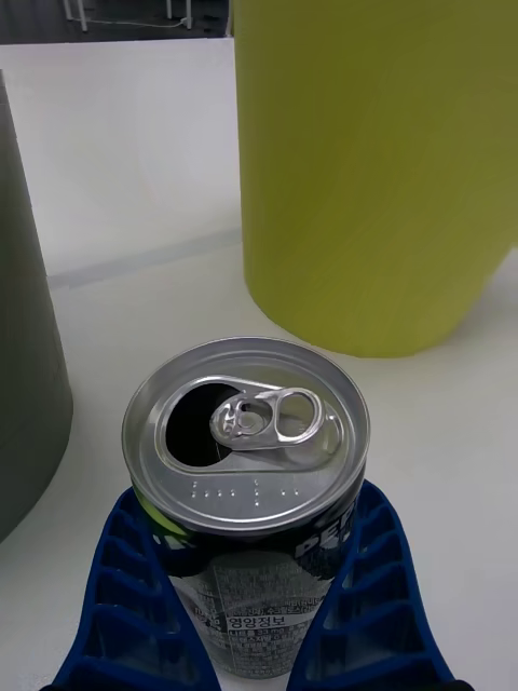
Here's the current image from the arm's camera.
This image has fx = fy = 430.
Give the depth of the can at <248, 454> relative to the camera. Report lengths in inches. Just the number. 4
Give the depth of the spot at <105, 30> relative to the camera. Report lengths in inches. Just the number. 103
Give the depth of the spot at <122, 173> relative to the camera. Report lengths in inches. Just the number. 16
Give the depth of the spot at <411, 133> relative to the camera. Report lengths in inches. Just the number. 6
Give the depth of the spot at <198, 102> relative to the camera. Report lengths in inches. Just the number. 22
Give the depth of the spot at <287, 527> relative to the camera. Report lengths in inches. Just the number. 3
